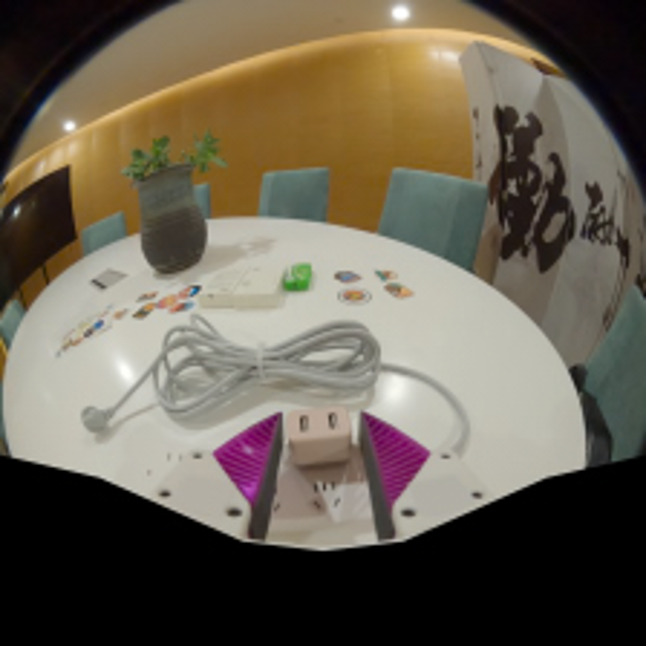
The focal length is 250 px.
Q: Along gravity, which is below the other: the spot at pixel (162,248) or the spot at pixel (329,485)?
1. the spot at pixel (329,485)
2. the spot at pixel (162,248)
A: 1. the spot at pixel (329,485)
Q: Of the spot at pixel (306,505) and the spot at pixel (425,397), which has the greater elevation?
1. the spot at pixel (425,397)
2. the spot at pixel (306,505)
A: 2. the spot at pixel (306,505)
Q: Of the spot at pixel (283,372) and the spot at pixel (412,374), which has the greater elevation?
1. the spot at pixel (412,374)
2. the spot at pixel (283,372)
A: 2. the spot at pixel (283,372)
